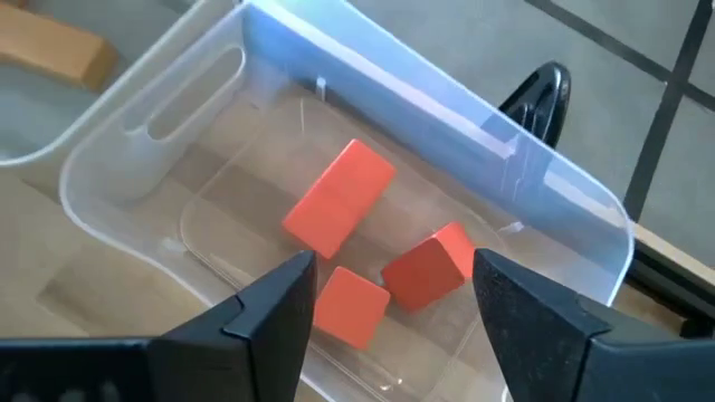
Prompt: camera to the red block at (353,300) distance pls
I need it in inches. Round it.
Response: about 7 inches

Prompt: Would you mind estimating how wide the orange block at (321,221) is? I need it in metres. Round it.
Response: about 0.03 metres

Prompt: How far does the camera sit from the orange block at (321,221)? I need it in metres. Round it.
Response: about 0.18 metres

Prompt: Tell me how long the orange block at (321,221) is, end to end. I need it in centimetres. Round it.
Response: about 6 centimetres

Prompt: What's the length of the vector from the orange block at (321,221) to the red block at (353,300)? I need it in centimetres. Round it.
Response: about 4 centimetres

